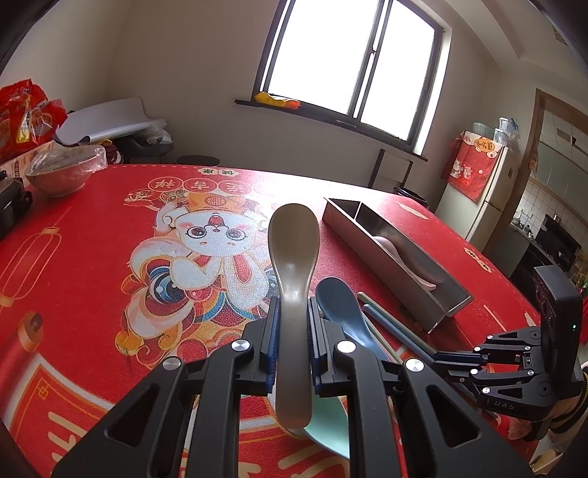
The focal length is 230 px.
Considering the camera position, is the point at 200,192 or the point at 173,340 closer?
the point at 173,340

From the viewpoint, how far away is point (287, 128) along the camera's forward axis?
3.949 ft

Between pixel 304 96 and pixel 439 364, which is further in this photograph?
pixel 304 96

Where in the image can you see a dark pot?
(11, 206)

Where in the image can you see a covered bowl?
(62, 173)

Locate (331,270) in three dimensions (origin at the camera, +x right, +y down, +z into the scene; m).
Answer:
(0.048, 0.040, 0.282)

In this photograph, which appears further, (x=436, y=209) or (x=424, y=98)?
(x=436, y=209)

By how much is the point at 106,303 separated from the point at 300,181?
1.683 feet

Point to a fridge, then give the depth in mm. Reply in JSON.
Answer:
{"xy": [456, 209], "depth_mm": 1578}

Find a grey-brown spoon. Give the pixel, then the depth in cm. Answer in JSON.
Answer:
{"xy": [293, 257], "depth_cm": 14.7}

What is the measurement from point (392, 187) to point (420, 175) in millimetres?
344

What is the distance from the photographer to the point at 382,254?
28.1 cm

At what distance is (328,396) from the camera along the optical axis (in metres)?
0.07

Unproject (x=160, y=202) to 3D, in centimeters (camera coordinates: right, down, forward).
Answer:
(-21.8, -6.1, 32.4)

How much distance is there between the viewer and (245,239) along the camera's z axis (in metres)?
0.29

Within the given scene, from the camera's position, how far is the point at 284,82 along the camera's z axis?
3.792ft

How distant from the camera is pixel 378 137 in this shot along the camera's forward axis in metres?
1.40

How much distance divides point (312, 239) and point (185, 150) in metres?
1.21

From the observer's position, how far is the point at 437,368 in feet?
0.53

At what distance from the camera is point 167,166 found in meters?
0.48

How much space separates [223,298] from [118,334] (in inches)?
4.19
